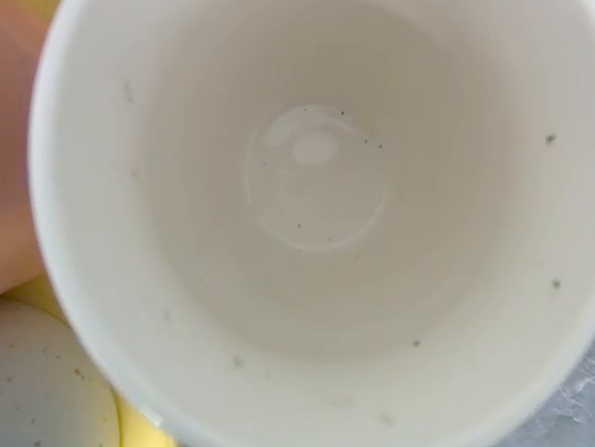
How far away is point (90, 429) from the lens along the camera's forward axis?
158 mm

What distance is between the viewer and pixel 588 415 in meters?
0.17

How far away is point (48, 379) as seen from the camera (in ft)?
0.49

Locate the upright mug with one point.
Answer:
(327, 155)

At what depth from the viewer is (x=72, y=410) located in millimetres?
152

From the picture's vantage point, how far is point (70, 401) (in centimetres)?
15.3

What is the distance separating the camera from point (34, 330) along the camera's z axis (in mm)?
161

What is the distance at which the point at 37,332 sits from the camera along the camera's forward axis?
160 millimetres
